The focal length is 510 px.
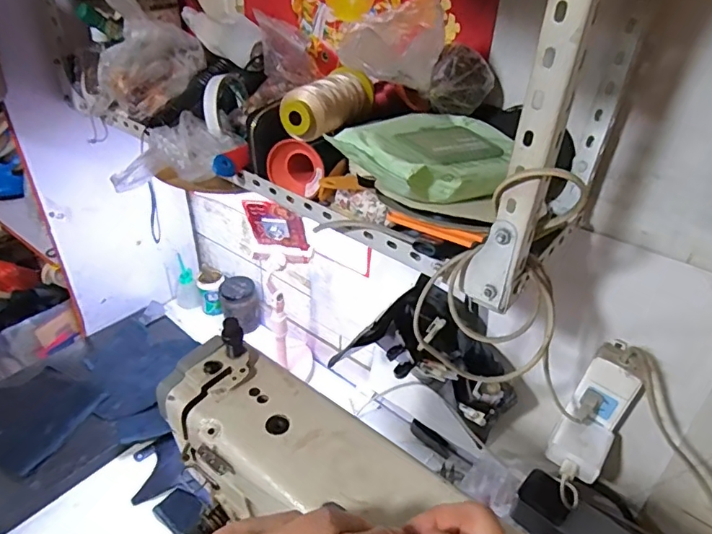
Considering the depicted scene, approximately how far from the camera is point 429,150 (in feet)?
1.40

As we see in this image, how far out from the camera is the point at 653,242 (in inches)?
19.05

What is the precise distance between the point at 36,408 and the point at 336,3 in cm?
75.8

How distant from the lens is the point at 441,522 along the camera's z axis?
25.4 cm

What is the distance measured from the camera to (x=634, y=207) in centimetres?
48.1

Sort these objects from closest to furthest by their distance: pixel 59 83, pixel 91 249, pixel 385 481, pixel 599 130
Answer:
1. pixel 385 481
2. pixel 599 130
3. pixel 59 83
4. pixel 91 249

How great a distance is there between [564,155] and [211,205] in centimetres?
68.2

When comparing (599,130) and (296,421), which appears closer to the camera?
(296,421)

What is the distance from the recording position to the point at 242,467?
32.6 cm

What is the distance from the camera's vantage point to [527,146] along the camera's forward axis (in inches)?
12.96

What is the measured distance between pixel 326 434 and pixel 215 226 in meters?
0.74

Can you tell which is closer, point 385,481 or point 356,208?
point 385,481

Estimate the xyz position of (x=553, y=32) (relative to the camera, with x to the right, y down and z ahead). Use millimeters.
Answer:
(114, -135, 290)

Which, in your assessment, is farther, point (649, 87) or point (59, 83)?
point (59, 83)

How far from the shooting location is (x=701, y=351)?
19.69 inches

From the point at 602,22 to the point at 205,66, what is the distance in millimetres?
477

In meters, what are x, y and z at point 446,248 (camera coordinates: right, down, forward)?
(0.073, -0.015, 0.406)

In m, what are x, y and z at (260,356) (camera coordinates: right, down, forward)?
(-0.073, 0.069, 0.390)

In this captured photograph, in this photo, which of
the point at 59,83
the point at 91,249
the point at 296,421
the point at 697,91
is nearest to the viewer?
the point at 296,421

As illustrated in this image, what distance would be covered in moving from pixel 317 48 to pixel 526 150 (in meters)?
0.40

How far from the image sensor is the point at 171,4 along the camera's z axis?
2.412 feet

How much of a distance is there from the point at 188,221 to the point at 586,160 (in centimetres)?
78.1

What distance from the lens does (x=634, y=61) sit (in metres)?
0.42
